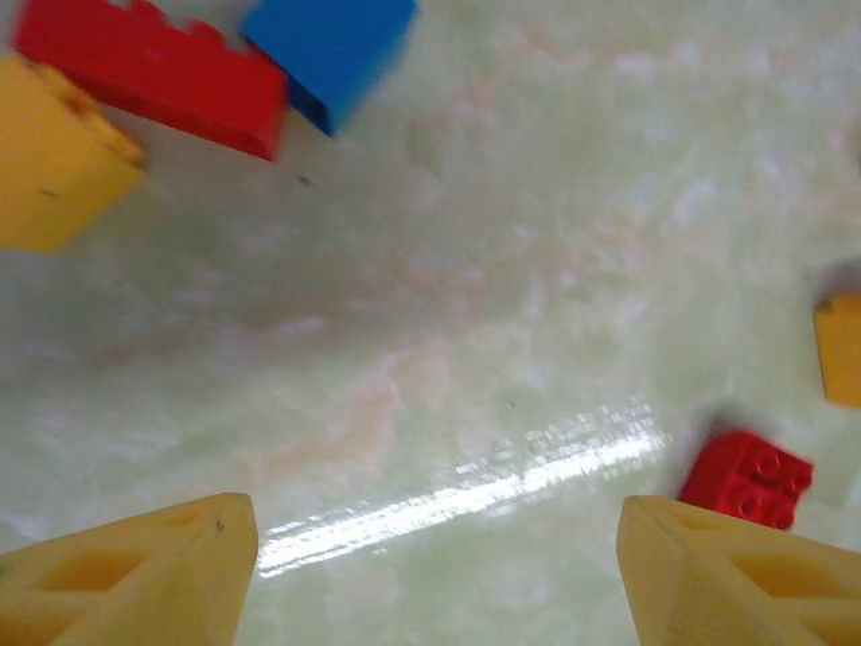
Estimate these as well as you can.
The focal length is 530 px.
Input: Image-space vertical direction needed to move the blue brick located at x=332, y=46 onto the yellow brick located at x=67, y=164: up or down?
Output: down
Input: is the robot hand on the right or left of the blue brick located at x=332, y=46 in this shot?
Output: right
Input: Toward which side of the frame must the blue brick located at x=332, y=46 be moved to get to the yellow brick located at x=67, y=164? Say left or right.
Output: left
